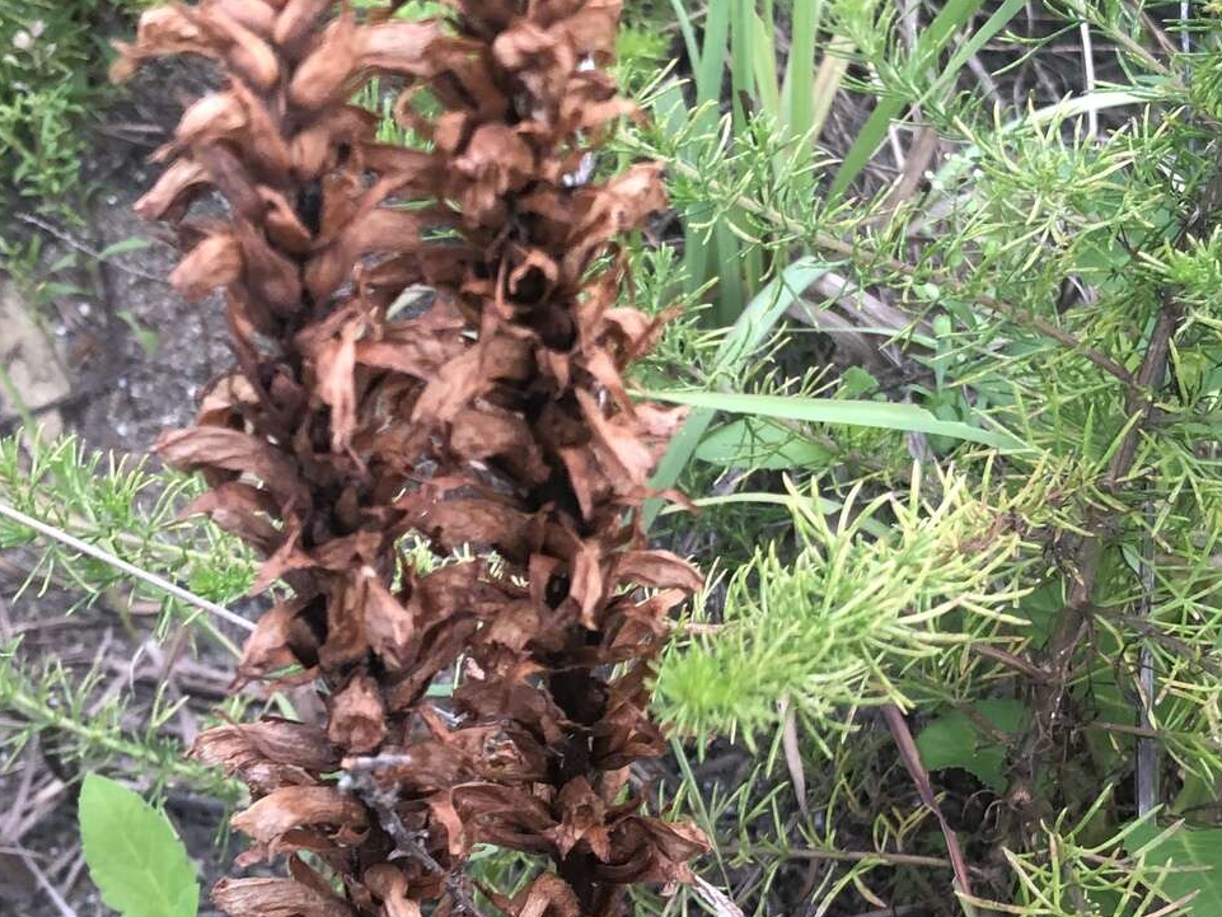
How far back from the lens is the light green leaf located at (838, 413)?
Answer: 39.2 cm
